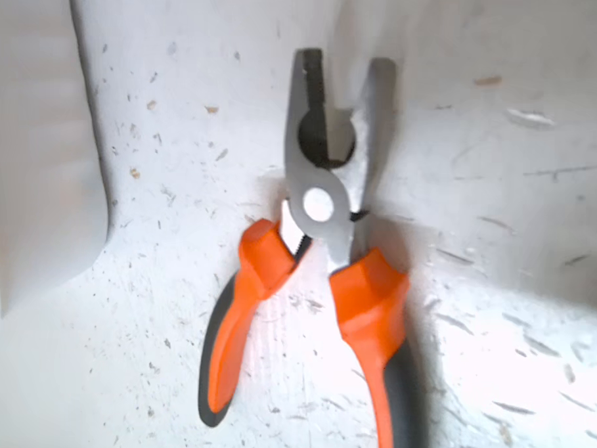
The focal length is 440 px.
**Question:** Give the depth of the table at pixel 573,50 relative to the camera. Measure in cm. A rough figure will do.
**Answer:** 10

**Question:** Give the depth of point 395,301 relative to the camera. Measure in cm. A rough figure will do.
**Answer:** 13

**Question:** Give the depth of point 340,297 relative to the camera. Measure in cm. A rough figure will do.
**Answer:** 13

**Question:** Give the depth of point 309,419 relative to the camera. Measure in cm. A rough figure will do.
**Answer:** 17

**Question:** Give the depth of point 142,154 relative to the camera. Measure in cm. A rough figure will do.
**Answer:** 18

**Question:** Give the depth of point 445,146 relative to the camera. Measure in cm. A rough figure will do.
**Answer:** 12

